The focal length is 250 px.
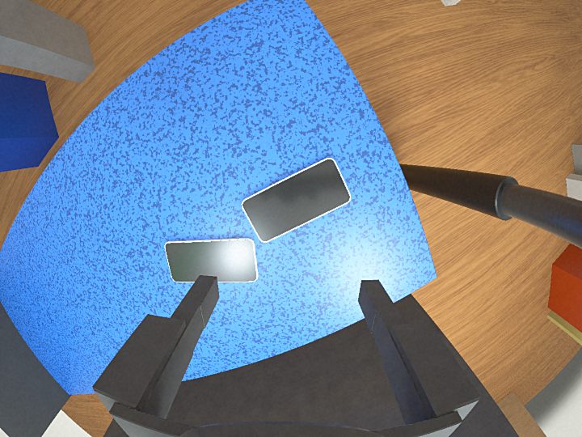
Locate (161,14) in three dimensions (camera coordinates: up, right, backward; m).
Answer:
(0.988, -0.630, -0.796)

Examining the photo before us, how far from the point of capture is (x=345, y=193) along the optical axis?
36.6 cm

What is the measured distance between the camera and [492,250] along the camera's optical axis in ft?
3.586

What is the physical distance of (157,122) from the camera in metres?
0.343

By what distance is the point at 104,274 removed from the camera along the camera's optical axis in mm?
408

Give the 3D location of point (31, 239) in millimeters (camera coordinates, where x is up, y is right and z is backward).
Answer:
(-56, -684, -391)

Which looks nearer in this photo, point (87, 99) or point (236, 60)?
point (236, 60)

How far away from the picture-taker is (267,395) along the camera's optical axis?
2.073 feet

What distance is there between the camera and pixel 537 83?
33.19 inches

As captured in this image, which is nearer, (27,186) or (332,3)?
(332,3)

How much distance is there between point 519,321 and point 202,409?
7.300 feet

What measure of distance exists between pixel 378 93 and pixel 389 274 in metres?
0.832

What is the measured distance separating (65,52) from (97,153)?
964 mm

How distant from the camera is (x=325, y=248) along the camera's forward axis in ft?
1.294

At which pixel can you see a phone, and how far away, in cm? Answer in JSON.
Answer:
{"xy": [297, 200], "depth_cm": 36.8}

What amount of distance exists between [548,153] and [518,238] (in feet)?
2.060

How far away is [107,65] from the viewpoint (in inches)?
33.25

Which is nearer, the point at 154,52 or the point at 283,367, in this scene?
the point at 283,367
